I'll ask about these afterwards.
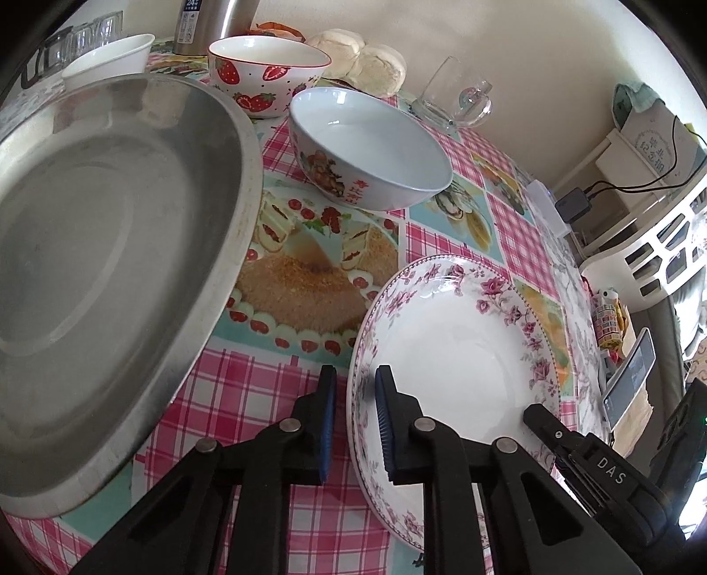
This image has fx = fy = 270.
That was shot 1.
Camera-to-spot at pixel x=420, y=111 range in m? about 0.329m
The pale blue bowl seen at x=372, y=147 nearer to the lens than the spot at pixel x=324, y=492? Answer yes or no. no
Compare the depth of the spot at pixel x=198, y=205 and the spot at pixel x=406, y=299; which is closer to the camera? the spot at pixel x=198, y=205
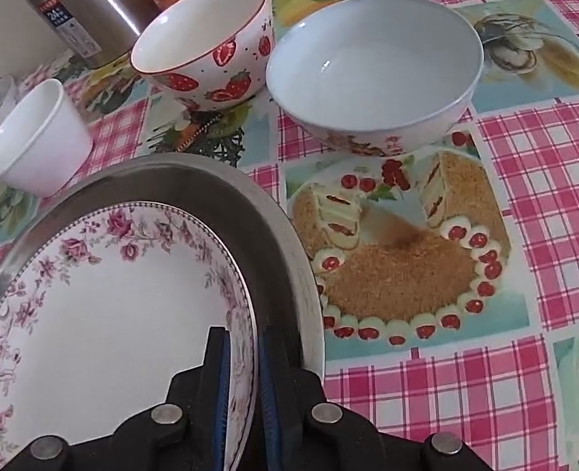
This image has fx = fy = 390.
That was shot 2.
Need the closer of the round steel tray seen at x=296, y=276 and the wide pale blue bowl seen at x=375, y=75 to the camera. the round steel tray
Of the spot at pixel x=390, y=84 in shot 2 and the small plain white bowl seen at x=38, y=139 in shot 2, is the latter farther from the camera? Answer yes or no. yes
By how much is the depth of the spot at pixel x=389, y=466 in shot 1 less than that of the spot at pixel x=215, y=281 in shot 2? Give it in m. 0.091m
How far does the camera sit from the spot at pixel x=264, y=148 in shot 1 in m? about 0.176m
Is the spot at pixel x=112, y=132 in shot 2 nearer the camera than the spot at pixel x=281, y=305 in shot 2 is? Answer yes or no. no
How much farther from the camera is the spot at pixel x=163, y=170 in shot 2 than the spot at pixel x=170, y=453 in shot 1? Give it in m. 0.104m
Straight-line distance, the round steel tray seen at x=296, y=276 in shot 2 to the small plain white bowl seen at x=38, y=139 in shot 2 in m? about 0.260m
